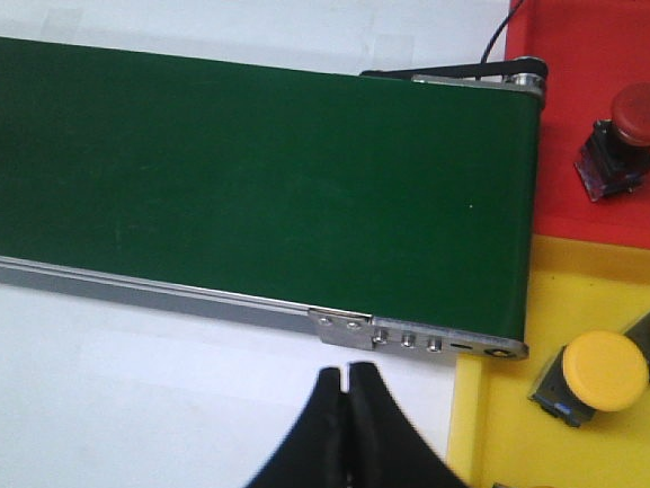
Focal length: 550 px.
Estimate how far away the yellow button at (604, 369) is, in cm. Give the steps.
True size ~ 3.7 cm
Endpoints: (578, 396), (632, 342)
Size in pixels = sqrt((632 - 578)**2 + (396 - 342)**2) = 76 px
Distance = focal length * true size / size in pixels = 550 * 3.7 / 76 = 26.8 cm
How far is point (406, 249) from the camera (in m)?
0.30
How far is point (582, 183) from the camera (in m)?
0.38
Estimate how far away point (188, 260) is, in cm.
30.6
